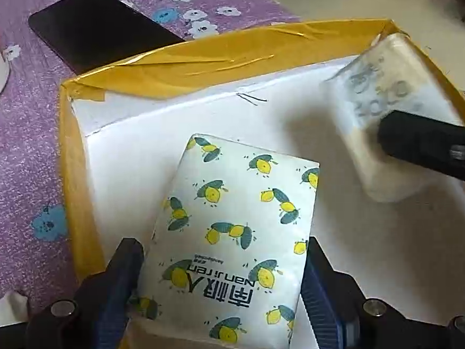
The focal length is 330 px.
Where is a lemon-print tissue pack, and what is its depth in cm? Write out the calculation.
Pixel: (234, 236)
Opposite edges: (154, 228), (305, 259)
Size in the image = √((305 - 154)² + (259 - 228)²) = 154 px
True size ≈ 5.0 cm
Depth = focal length · true size / size in the image = 330 · 5.0 / 154 = 10.7 cm
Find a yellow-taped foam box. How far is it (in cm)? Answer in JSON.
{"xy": [150, 67], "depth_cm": 17.4}
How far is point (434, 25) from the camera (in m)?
1.860
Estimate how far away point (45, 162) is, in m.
0.179
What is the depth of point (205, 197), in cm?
11.0
